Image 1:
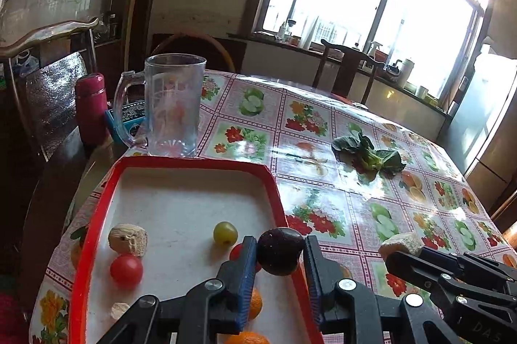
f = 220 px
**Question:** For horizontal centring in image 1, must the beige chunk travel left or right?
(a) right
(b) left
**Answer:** a

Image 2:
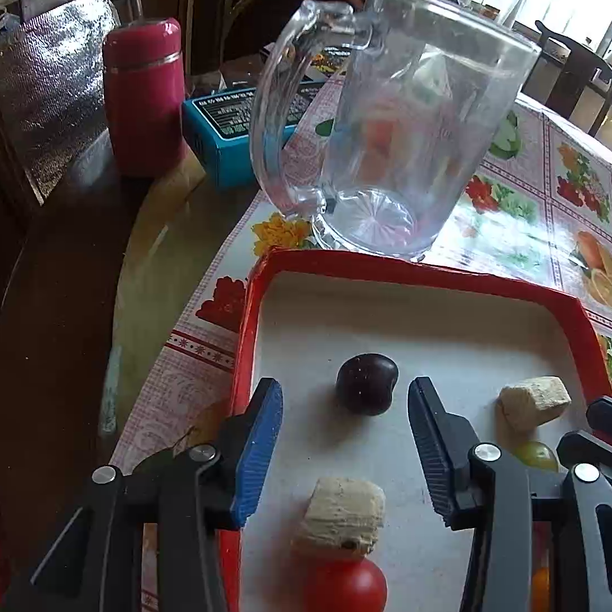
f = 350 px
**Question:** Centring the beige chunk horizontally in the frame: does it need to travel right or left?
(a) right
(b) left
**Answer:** b

